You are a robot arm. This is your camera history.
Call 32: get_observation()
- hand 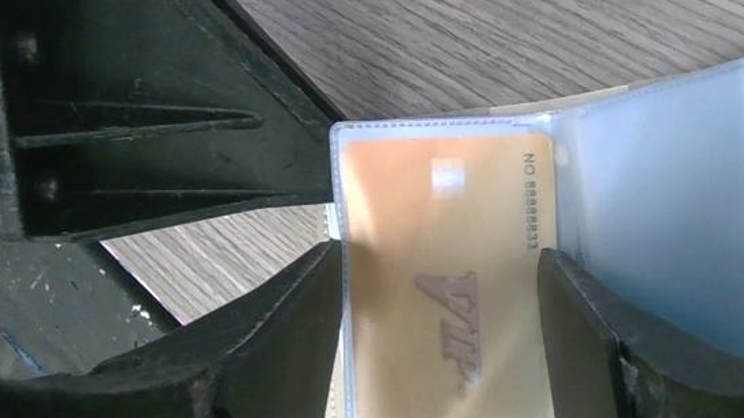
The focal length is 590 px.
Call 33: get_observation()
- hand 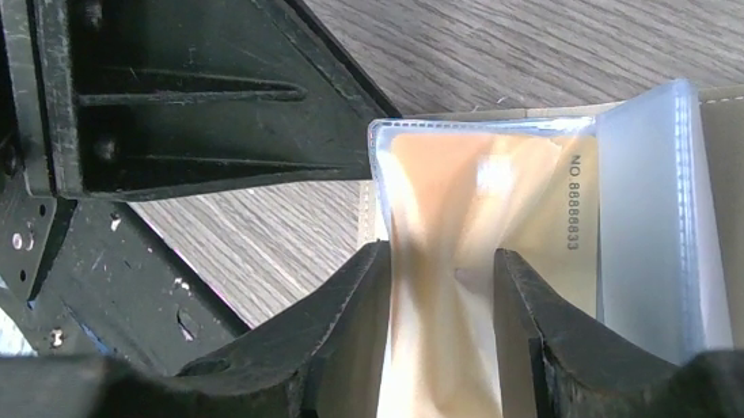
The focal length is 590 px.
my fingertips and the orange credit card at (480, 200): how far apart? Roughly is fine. 2 cm.
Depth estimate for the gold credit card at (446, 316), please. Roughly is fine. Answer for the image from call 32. 15 cm.
